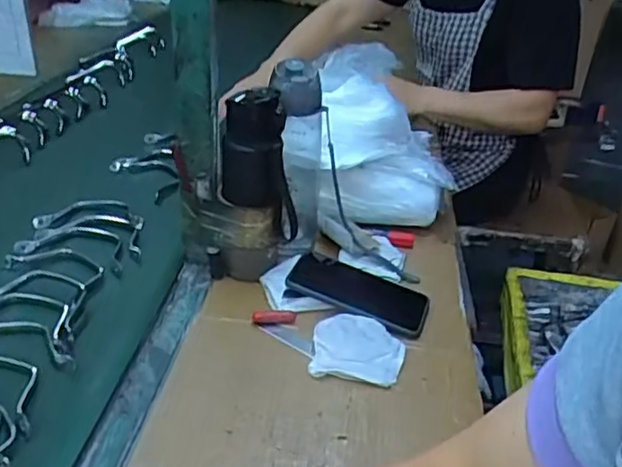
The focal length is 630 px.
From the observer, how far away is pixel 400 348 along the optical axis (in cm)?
67.6

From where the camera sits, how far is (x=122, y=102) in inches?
53.65

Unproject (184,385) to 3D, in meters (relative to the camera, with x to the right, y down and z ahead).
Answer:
(-0.125, 0.150, 0.618)

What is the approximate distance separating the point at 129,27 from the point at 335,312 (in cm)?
151.2

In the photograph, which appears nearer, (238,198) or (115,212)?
(238,198)

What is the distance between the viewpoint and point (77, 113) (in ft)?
4.009

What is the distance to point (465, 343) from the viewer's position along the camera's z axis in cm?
71.0

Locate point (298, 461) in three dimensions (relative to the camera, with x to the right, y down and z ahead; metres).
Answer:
(-0.011, 0.198, 0.545)

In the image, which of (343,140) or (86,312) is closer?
(86,312)

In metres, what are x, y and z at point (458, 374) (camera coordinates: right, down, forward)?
(0.157, 0.149, 0.665)

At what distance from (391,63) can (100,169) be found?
68.5 centimetres

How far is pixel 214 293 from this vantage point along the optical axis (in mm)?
754

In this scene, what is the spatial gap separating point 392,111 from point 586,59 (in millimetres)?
1099

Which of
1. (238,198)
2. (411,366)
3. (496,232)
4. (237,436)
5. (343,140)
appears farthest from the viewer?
(496,232)

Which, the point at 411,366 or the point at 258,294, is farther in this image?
the point at 258,294

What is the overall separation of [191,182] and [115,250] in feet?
0.493

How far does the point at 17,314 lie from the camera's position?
2.221ft

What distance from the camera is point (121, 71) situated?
4.687ft

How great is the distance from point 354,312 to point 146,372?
232mm

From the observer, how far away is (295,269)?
75.0 cm

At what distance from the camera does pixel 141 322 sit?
72.7 cm

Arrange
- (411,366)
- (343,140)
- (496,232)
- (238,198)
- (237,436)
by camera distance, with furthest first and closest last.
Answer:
(496,232) → (343,140) → (238,198) → (411,366) → (237,436)

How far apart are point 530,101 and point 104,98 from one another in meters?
0.863
